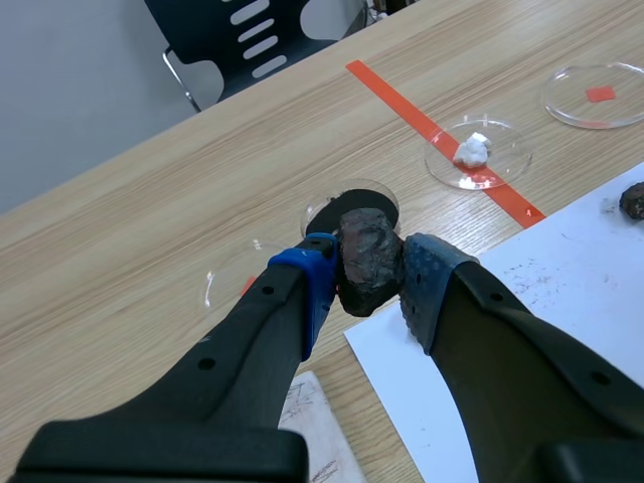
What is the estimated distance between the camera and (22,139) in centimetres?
88.5

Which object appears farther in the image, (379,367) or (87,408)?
(87,408)

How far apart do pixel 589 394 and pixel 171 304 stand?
0.342 metres

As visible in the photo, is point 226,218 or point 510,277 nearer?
point 510,277

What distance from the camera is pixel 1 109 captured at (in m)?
0.838

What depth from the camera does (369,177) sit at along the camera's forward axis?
383 millimetres

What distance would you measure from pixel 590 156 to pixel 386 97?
8.51 inches

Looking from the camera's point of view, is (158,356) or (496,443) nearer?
(496,443)

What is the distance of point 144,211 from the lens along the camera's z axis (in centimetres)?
44.0

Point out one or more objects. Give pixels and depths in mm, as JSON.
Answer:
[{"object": "dark reddish-brown mineral", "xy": [369, 255], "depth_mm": 138}]

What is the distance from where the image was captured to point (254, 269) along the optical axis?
1.161 ft

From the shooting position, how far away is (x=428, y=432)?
0.244 metres

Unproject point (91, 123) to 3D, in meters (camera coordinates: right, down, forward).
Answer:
(-0.573, -0.308, 0.957)

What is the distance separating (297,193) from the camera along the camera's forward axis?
396 mm

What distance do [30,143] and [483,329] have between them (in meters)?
1.105

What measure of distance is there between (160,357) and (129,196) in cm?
22.5

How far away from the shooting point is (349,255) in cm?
13.8

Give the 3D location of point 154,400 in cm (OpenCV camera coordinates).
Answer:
(-3.0, 2.7, 7.0)
